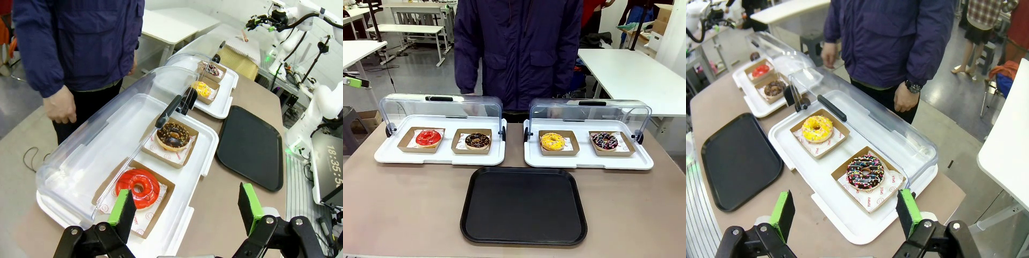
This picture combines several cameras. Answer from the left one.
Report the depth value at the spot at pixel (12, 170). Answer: 105.1 centimetres
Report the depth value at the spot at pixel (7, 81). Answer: 156.4 centimetres
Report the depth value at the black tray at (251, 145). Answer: 64.9 centimetres
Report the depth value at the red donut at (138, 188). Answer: 39.3 centimetres
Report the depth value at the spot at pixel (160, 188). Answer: 42.8 centimetres
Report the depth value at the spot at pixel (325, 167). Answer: 79.4 centimetres
